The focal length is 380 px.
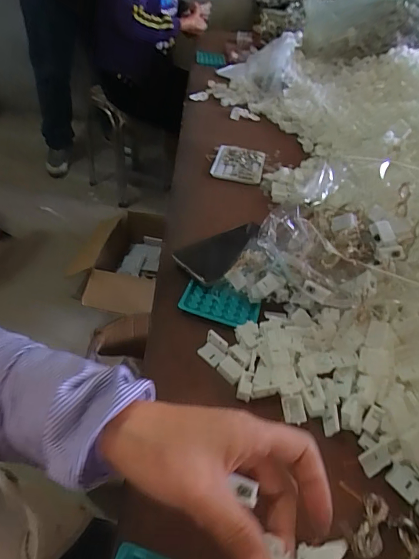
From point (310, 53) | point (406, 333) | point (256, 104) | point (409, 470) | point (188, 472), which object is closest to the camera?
point (188, 472)

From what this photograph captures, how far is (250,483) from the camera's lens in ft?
0.790

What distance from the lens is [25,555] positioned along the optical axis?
0.911 feet

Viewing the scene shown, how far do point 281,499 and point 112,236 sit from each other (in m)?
1.514

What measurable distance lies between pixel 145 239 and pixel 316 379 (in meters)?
1.369

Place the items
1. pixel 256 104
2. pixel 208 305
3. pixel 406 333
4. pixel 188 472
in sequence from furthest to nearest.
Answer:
pixel 256 104 → pixel 208 305 → pixel 406 333 → pixel 188 472

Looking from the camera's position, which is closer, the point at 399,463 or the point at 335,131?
the point at 399,463

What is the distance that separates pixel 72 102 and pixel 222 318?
2563mm

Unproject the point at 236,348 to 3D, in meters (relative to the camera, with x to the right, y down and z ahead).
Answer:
(0.029, 0.075, 0.417)

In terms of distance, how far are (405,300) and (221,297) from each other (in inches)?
8.39

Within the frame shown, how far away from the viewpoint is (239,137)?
1.019 metres

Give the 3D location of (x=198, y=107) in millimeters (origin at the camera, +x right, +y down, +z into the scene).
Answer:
(-31, -466, 1037)

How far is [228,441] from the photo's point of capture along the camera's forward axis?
0.233 meters

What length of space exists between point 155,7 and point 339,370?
187.3cm

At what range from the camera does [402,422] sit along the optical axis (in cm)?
35.7

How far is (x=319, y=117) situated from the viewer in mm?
950

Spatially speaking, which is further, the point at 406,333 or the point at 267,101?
the point at 267,101

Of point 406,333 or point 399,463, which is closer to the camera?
point 399,463

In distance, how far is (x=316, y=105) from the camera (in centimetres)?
98.2

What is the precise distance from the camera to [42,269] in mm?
1624

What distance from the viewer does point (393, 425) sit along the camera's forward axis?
14.14 inches

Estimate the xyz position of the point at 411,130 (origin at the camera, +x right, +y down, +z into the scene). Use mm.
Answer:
(379, -278, 715)

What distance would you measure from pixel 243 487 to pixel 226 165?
647 millimetres
